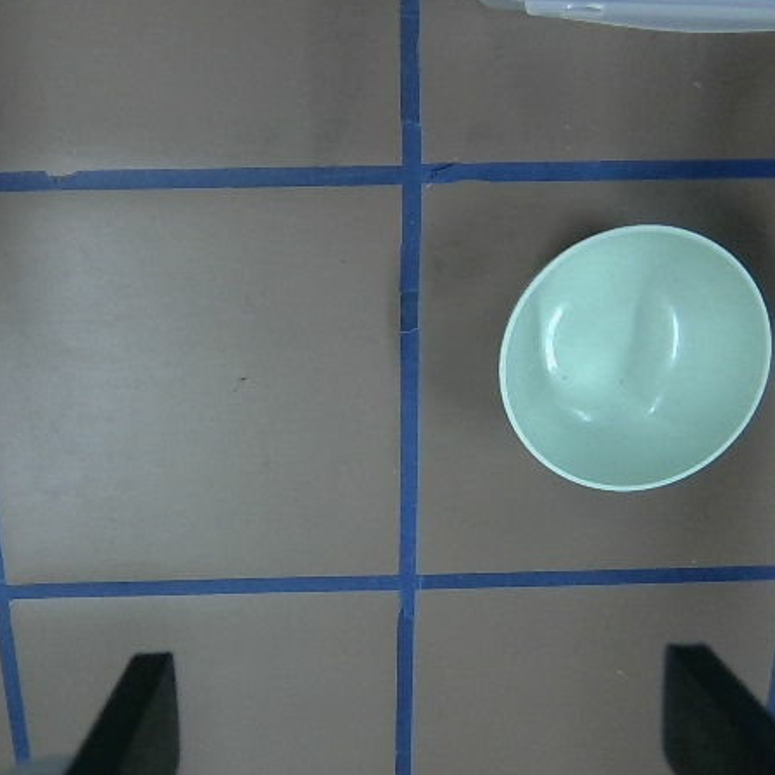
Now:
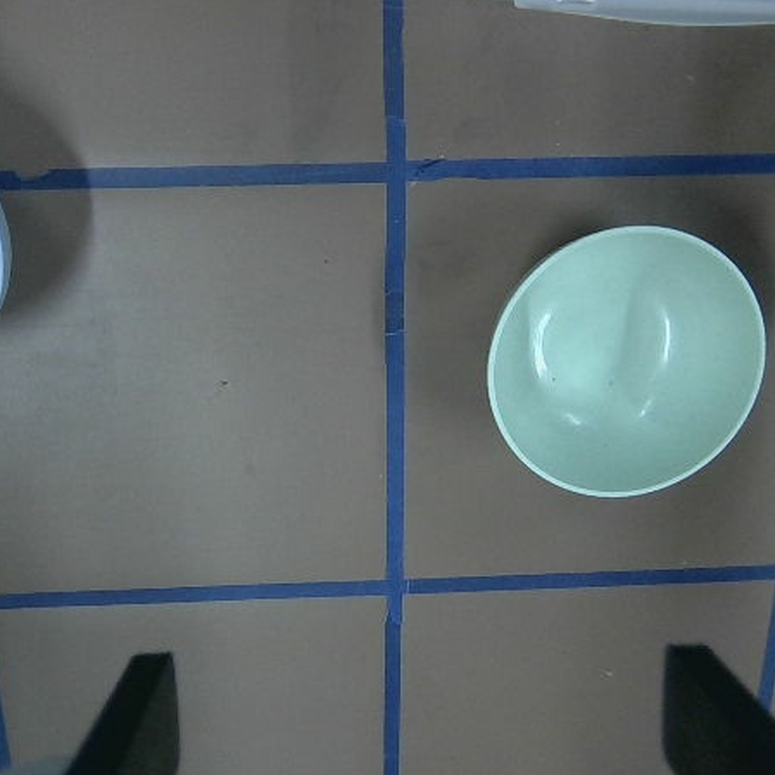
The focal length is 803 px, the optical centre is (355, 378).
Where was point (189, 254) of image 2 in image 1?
[211, 253]
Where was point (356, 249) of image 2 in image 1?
[372, 249]
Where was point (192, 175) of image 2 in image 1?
[215, 176]
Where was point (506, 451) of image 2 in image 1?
[518, 447]
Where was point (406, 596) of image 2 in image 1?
[419, 591]
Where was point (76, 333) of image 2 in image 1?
[102, 329]
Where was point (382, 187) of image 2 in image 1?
[397, 189]
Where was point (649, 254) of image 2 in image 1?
[658, 254]
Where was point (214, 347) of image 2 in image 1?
[234, 344]
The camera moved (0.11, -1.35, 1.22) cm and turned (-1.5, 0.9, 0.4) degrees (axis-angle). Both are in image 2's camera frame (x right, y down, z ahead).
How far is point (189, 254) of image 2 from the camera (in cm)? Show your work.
Same point in image 1: (211, 253)
Lens distortion: small
Corrected for the turn = (211, 253) rotated by (1.5, -0.9, -0.4) degrees = (196, 232)
Disparity in y = 232 − 254 = -22 px
Pixels from centre = 232 − 378 = -146 px
Depth = (focal length × move down − pixels from centre × move ahead) ÷ disparity = (803 × (-1.35) − (-146) × 1.22) ÷ (-22) = (-1084.05 − (-178.12)) ÷ (-22) = -905.93 ÷ (-22) = 41.2 cm
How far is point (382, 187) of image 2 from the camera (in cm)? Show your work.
Same point in image 1: (397, 189)
Lens distortion: small
Corrected for the turn = (397, 189) rotated by (1.5, -0.9, -0.4) degrees = (383, 167)
Disparity in y = 167 − 187 = -20 px
Pixels from centre = 167 − 378 = -211 px
Depth = (focal length × move down − pixels from centre × move ahead) ÷ disparity = (803 × (-1.35) − (-211) × 1.22) ÷ (-20) = (-1084.05 − (-257.42)) ÷ (-20) = -826.63 ÷ (-20) = 41.3 cm
